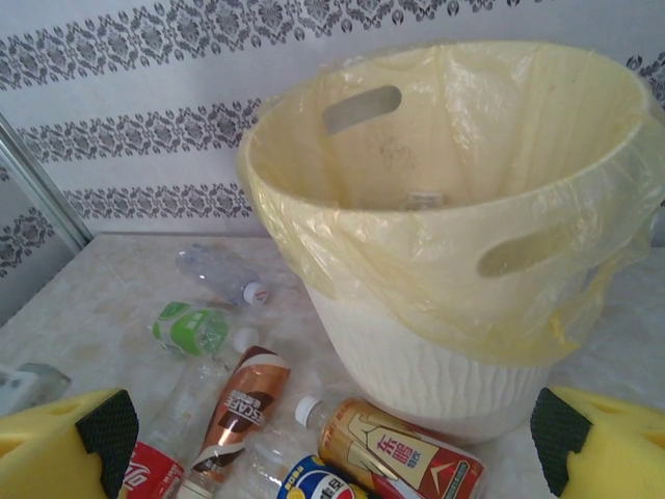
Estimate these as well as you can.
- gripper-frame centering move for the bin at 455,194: 13.5 cm right, then 6.3 cm down.
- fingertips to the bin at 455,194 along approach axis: 35.9 cm.
